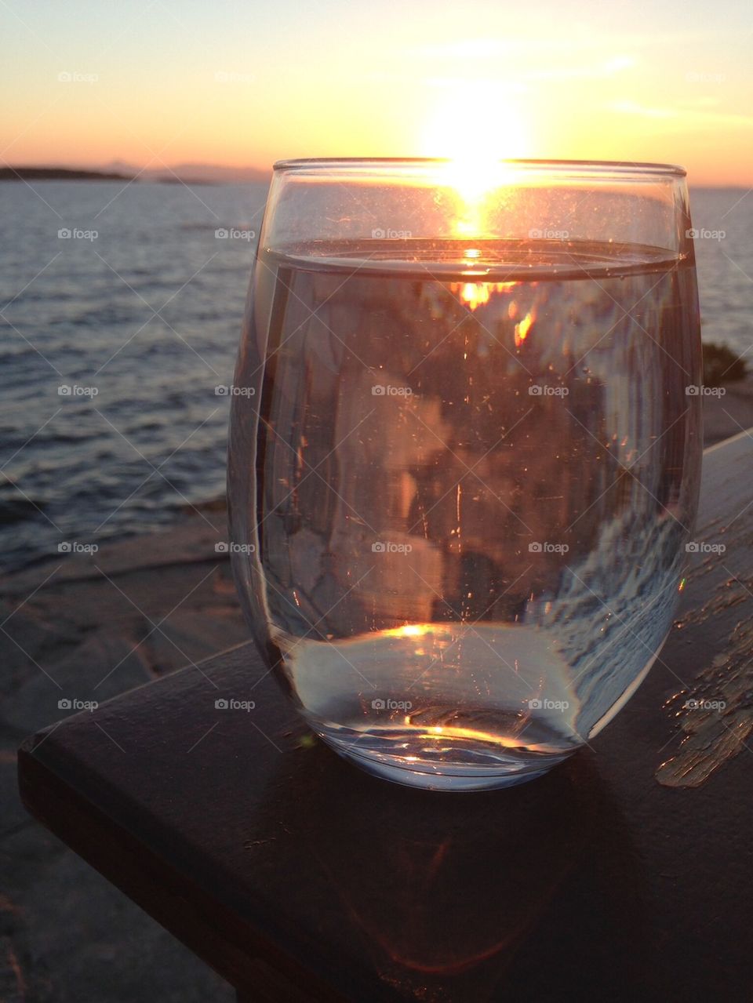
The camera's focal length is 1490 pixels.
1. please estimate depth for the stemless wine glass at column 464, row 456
Roughly 242 mm from the viewpoint.
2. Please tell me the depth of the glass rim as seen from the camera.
I'd say 248 mm.
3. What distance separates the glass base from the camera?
270 mm, roughly.
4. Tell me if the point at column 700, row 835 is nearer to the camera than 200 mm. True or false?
False
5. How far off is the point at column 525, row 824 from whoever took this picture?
That's 269 mm.
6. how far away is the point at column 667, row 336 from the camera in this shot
Approximately 261 mm.
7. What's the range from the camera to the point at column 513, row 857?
The camera is 259 mm from the point at column 513, row 857.
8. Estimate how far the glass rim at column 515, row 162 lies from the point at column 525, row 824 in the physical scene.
~117 mm
